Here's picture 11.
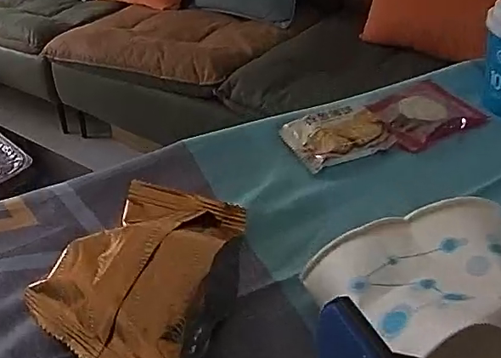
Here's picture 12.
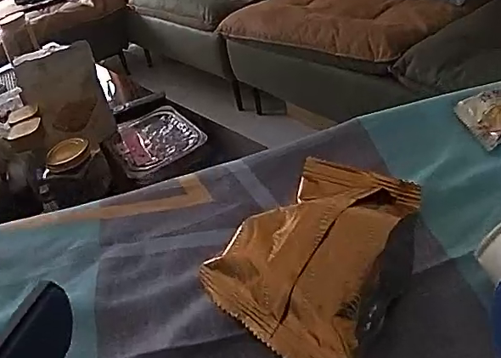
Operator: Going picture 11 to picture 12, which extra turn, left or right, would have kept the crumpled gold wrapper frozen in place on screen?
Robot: right
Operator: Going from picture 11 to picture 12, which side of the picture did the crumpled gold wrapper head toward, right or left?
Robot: right
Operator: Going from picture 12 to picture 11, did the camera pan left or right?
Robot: right
